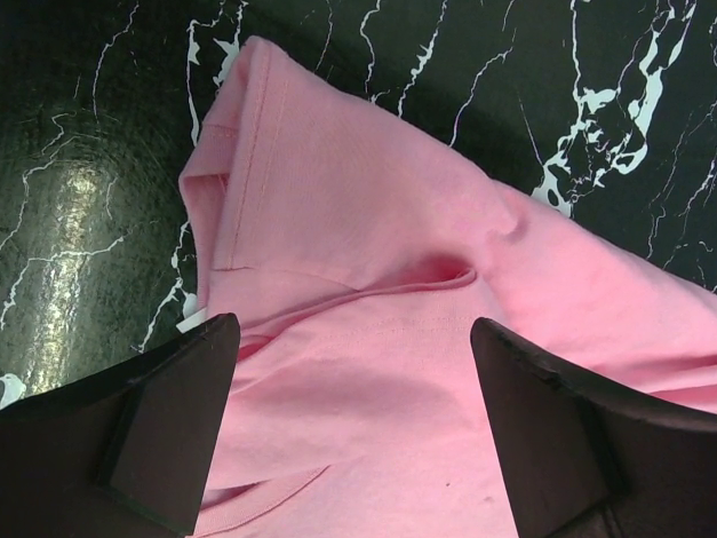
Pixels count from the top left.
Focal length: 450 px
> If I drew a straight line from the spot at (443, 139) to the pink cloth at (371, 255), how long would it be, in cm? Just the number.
6.0
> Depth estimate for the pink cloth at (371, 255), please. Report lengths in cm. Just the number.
18.9
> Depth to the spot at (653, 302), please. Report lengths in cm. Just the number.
23.4
